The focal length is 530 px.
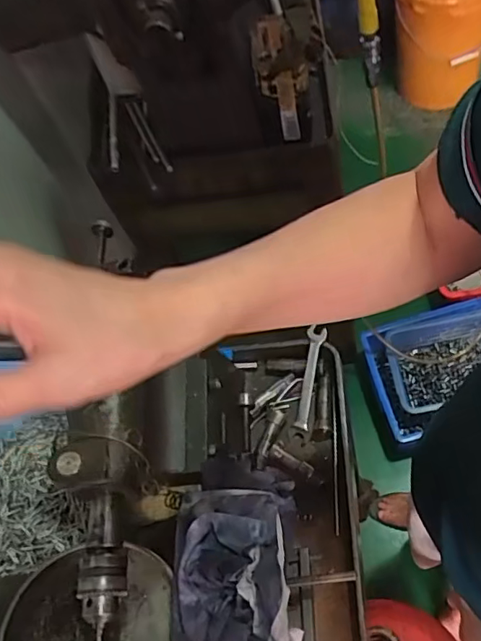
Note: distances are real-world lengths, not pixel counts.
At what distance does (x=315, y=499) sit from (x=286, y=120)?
55.2 cm

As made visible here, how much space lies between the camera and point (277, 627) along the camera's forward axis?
0.995ft

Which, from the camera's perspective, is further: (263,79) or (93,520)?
(263,79)

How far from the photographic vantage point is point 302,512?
58.2 cm

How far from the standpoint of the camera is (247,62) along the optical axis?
79.7 cm

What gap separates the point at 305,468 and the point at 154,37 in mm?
498

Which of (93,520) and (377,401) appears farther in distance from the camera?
(377,401)

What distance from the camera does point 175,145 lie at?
3.075ft

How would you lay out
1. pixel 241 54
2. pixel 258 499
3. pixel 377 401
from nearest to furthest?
pixel 258 499 < pixel 241 54 < pixel 377 401

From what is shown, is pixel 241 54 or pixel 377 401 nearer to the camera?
pixel 241 54

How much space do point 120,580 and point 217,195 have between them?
674mm

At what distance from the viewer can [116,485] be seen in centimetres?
40.5

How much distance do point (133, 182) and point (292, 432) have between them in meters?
0.491

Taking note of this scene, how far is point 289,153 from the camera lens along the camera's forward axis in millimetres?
886

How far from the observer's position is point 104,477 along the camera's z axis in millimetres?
404

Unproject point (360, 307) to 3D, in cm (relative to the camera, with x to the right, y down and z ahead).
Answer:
(8.0, -0.4, 34.7)

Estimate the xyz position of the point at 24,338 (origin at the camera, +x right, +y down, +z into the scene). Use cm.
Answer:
(-8.5, 1.3, 24.7)

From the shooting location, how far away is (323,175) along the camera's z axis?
904 millimetres

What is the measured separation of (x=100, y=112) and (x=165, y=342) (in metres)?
0.857

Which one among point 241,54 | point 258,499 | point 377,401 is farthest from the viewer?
point 377,401

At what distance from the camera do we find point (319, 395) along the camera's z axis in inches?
25.58

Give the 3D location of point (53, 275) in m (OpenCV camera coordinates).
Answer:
(-0.072, -0.012, 0.252)

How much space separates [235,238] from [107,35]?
0.322 m
